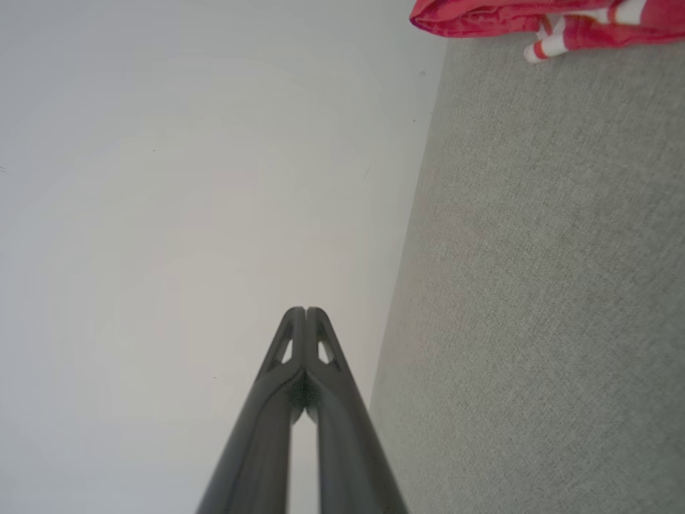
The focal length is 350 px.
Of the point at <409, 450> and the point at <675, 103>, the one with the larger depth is the point at <409, 450>.
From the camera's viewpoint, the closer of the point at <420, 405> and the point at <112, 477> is the point at <420, 405>.
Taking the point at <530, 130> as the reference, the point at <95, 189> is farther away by 0.305m.
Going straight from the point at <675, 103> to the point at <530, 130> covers 0.073m.
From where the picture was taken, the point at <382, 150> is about 0.575m away.
